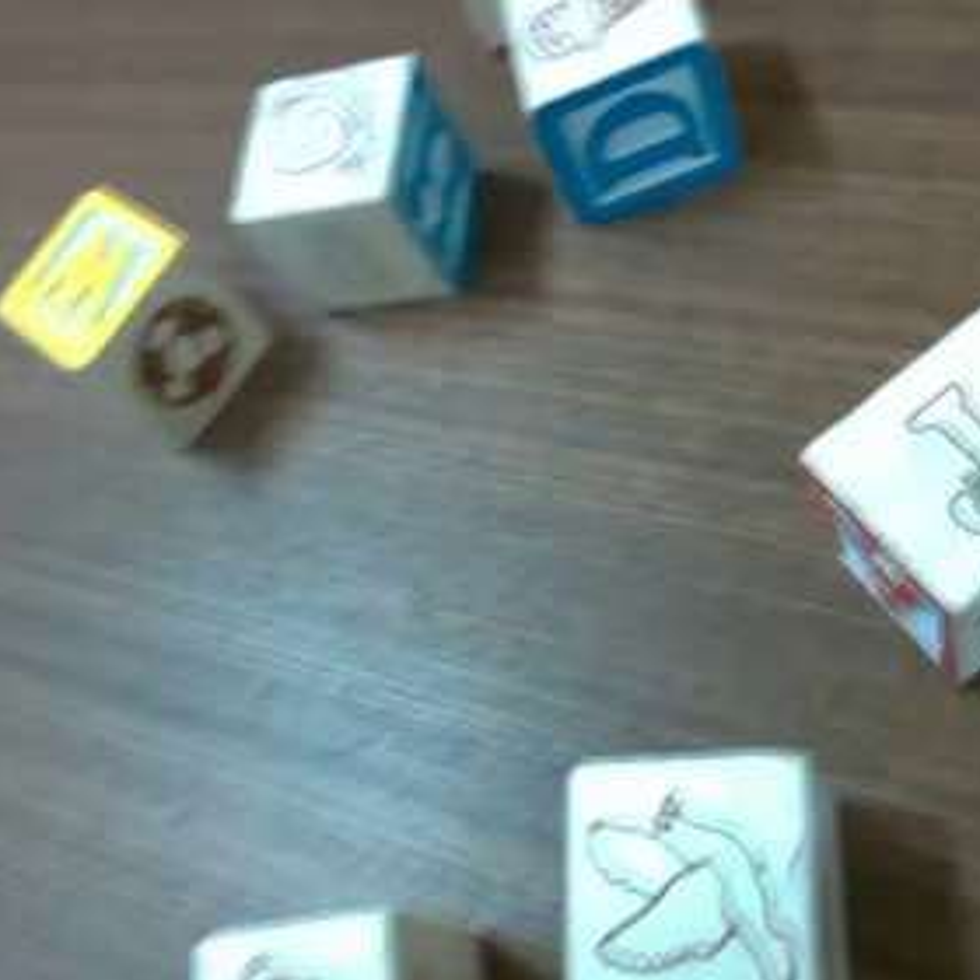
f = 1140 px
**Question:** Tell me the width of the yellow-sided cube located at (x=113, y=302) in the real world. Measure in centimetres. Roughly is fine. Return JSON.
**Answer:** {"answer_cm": 3}

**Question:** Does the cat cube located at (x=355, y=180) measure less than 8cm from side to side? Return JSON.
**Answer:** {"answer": true}

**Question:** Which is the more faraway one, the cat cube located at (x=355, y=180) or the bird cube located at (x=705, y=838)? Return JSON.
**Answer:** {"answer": "cat cube"}

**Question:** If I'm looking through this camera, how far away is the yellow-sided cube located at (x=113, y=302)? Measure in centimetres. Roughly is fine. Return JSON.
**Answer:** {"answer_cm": 19}

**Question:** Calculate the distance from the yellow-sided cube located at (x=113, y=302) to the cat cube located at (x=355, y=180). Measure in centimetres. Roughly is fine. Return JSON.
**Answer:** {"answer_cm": 5}

